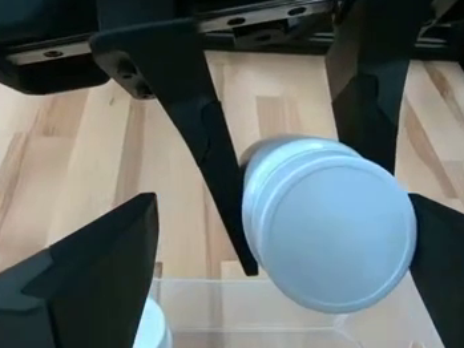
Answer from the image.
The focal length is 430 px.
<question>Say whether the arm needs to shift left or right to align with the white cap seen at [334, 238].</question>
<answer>Right.</answer>
